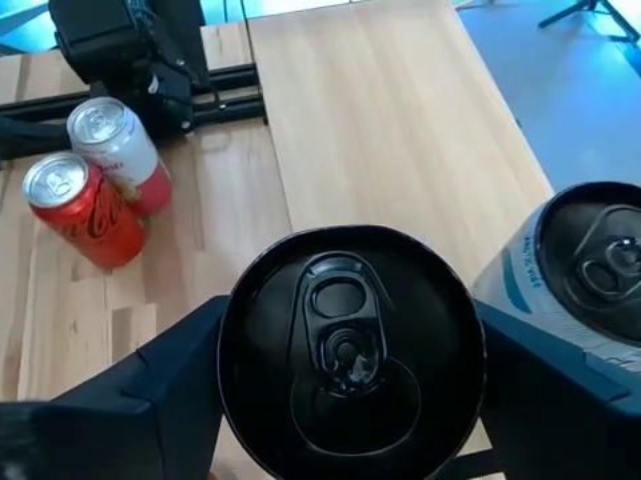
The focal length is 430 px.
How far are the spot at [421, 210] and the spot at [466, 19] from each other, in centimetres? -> 193.2 centimetres.
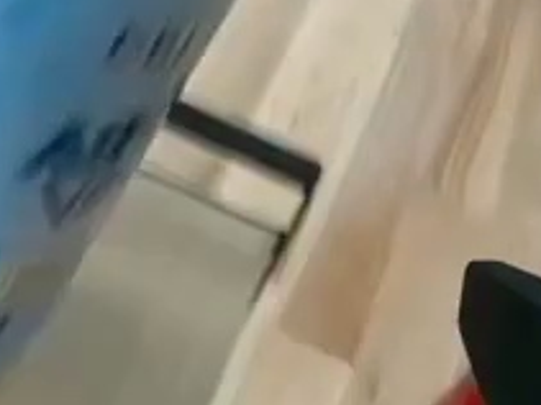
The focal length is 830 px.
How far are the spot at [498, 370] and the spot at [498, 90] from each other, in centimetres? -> 43.8 centimetres.
